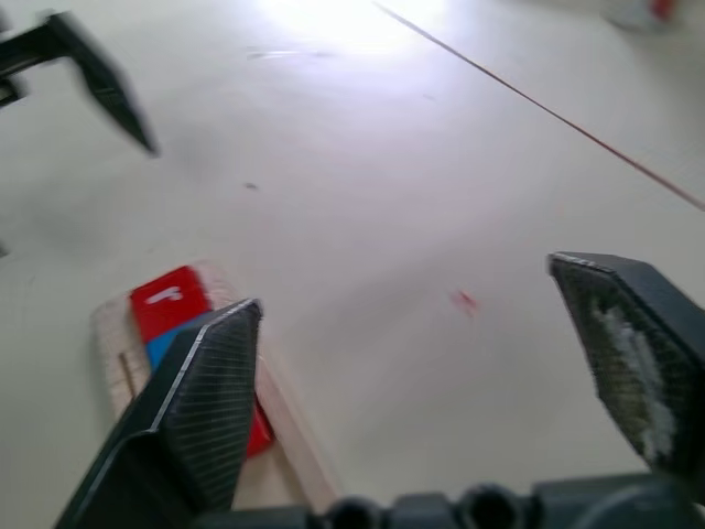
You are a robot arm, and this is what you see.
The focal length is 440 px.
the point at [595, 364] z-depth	3.3in.
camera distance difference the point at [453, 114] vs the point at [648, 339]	7.7in.
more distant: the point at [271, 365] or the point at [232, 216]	The point at [232, 216].
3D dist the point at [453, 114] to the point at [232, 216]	5.7in.
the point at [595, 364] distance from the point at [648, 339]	0.7in.
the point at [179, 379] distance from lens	2.6in.
